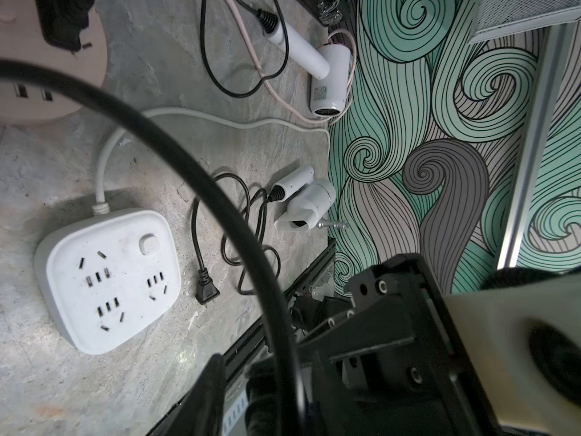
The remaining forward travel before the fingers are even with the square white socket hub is 95 millimeters.
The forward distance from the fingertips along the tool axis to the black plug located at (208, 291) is 171 millimeters.
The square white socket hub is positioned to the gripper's left.
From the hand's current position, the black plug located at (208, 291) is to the left.
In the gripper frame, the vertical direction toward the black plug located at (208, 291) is down.
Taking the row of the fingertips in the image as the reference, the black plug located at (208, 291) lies above it.
